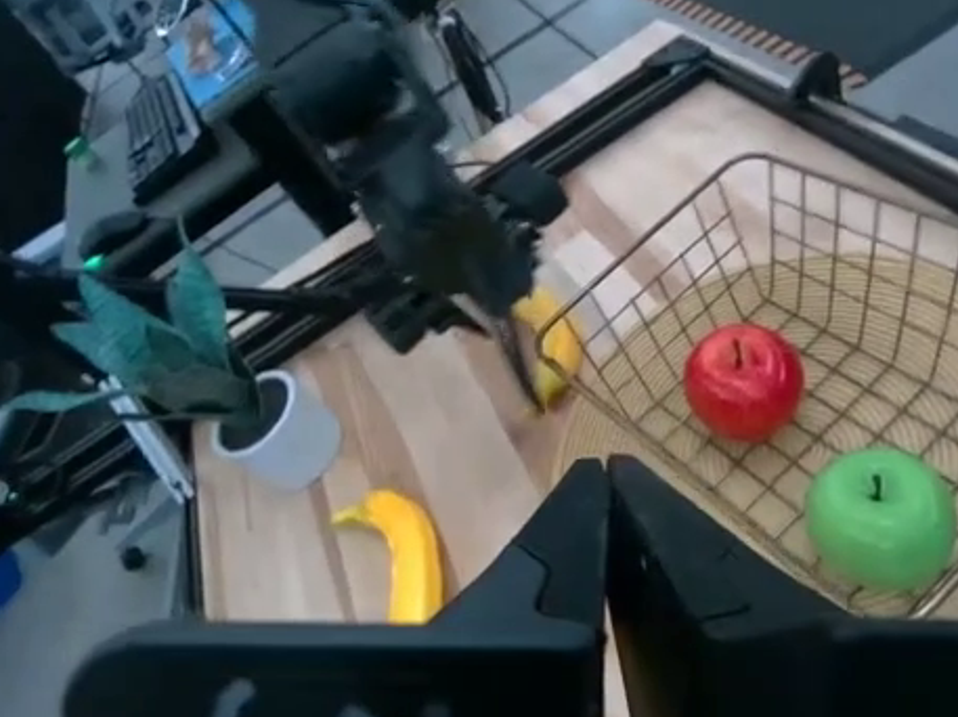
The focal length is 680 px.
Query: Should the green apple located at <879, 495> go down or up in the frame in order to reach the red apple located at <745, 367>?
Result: up
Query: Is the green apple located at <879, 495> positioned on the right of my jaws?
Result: yes
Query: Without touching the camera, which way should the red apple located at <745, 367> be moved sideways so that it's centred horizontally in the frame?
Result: left
